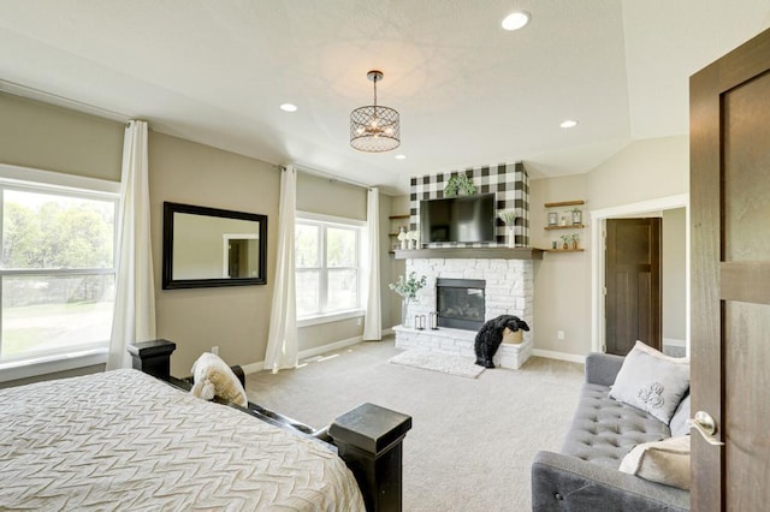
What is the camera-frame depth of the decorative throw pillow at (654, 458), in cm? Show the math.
Edge pixels: (618, 469), (690, 469)
Actual size across the line of sight ≈ 25.7 cm
Size in the image = 690 - 618 = 72 px
Focal length ≈ 360 px
Depth = focal length × actual size / size in the image = 360 × 25.7 / 72 = 128.5 cm
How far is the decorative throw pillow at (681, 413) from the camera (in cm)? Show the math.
Edge pixels: (686, 395), (684, 435)
Actual size across the line of sight ≈ 22.3 cm
Size in the image = √((686 - 684)² + (435 - 395)²) = 40 px
Depth = focal length × actual size / size in the image = 360 × 22.3 / 40 = 200.7 cm
